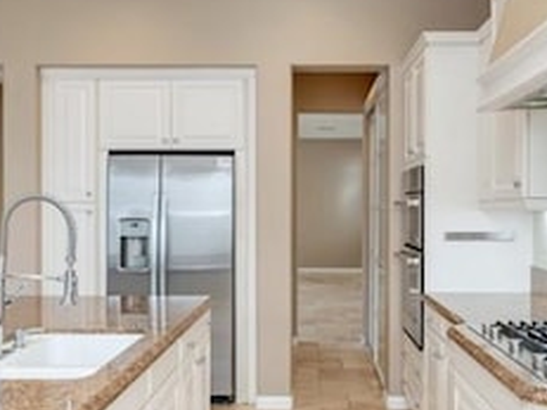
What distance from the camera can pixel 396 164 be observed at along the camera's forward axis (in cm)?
460

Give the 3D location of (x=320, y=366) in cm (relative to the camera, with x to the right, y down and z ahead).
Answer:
(41, 137, 582)

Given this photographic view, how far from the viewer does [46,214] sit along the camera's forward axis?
4.81 metres

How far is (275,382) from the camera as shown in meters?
4.62

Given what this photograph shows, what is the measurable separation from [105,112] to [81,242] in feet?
2.96

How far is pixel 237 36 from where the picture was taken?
4730 millimetres

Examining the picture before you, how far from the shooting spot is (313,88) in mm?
7340

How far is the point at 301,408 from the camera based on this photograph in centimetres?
459

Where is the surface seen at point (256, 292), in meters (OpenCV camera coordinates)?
(-0.10, 0.60, 4.71)

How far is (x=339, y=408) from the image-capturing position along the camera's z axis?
4.55 meters

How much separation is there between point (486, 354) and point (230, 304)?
113 inches

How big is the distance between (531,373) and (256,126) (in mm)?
3222

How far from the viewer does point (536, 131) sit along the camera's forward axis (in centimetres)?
276

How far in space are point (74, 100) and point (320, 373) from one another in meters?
2.78

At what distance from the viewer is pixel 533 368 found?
70.8 inches

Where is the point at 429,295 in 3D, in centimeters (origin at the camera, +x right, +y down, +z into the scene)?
(79, 46, 347)

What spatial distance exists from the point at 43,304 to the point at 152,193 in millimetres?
1821

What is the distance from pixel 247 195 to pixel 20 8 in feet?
6.41
